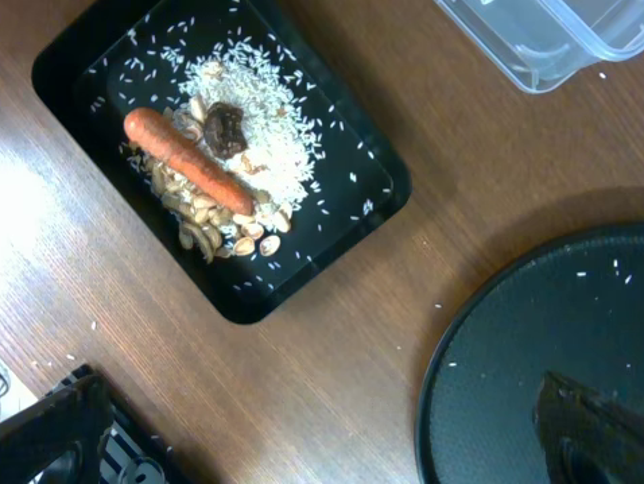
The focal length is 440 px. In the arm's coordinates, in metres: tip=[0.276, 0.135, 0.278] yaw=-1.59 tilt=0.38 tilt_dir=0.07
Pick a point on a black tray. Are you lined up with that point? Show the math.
Black tray: pixel (80, 66)
Spot straight below the gripper: (336, 257)
Offset right in the image ≈ -0.218 m
Offset up in the image ≈ 0.156 m
Image right, in the arm's axes = (cos(yaw), sin(yaw)) = (cos(-1.59), sin(-1.59)) = (-0.019, -1.000)
Image up, in the arm's axes = (-sin(yaw), cos(yaw)) = (1.000, -0.019)
Move = offset right × image right + offset up × image up = -0.218 × (-0.019, -1.000) + 0.156 × (1.000, -0.019) = (0.160, 0.215) m
Goal = tip + move = (0.276, 0.135) + (0.160, 0.215) = (0.436, 0.350) m
Length of the move = √(0.160² + 0.215²) = 0.268 m
Lined up (within 0.02 m)? 0.268 ≥ 0.02, so no
